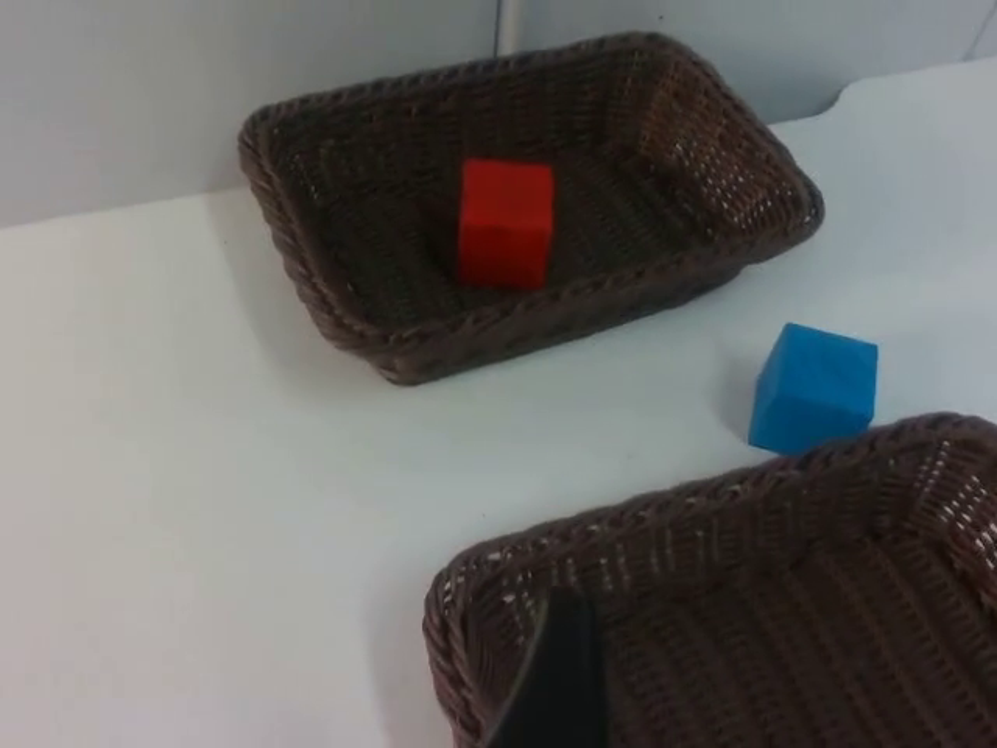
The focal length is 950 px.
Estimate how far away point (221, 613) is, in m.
0.43
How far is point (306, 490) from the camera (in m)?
0.47
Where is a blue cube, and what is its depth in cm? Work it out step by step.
Location: (815, 396)
Endpoints: (757, 381), (872, 409)
Apparent size = sqrt((872 - 757)**2 + (409 - 381)**2) = 118 px
Actual size ~ 6.3 cm
Distance from the camera = focal length * actual size / apparent size = 950 * 6.3 / 118 = 50.7 cm
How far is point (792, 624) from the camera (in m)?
0.44
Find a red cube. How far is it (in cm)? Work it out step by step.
Location: (507, 203)
Endpoints: (502, 286), (510, 163)
Apparent size = sqrt((510 - 502)**2 + (286 - 163)**2) = 123 px
Actual size ~ 6.7 cm
Distance from the camera = focal length * actual size / apparent size = 950 * 6.7 / 123 = 51.7 cm
